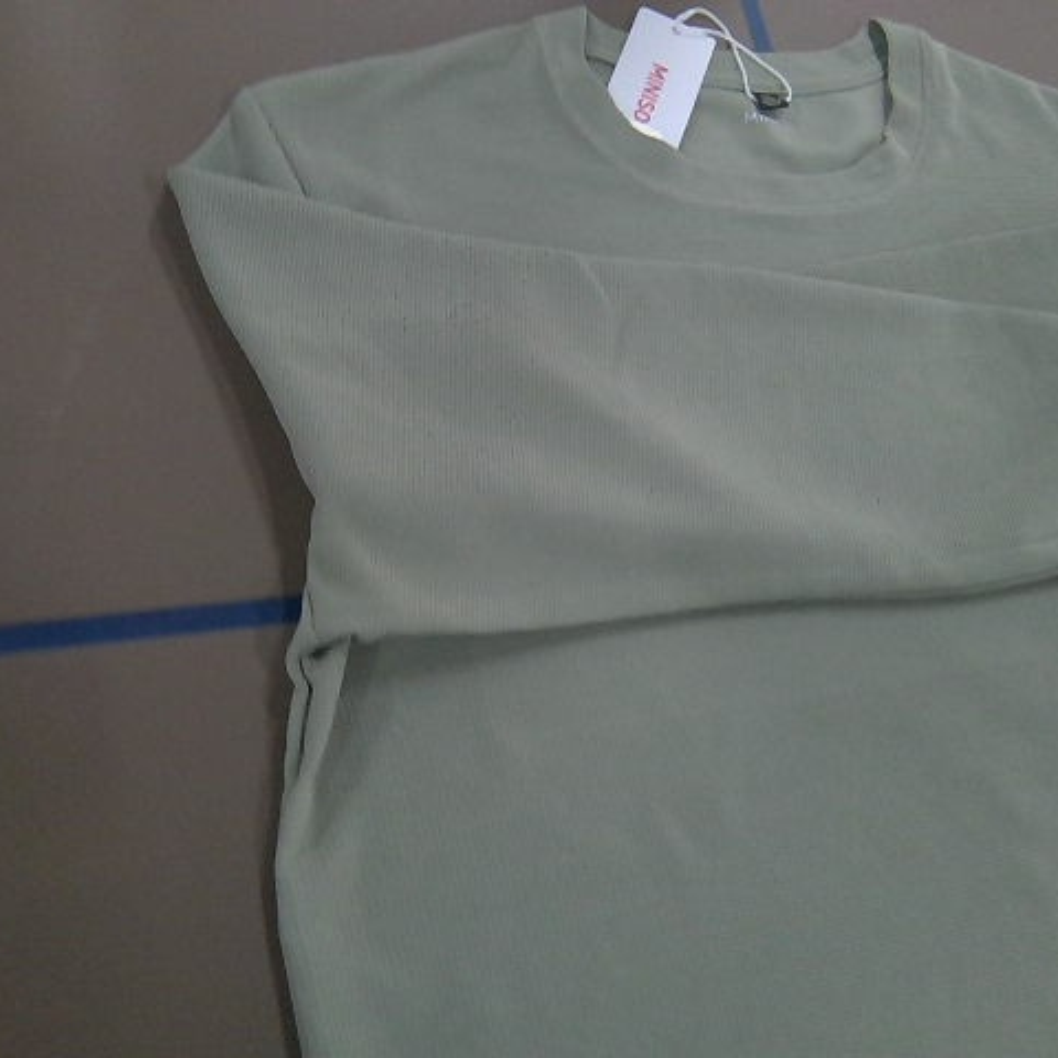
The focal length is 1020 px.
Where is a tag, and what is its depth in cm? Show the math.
Position in the image: (657, 76)
Edges: (617, 59), (697, 92)
Size in the image = √((697 − 617)² + (92 − 59)²) = 87 px
Real size ≈ 4.0 cm
Depth = focal length × real size ÷ size in the image = 1020 × 4.0 ÷ 87 = 46.9 cm
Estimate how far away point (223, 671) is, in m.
0.340
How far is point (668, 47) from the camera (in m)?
0.488
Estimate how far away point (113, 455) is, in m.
0.355
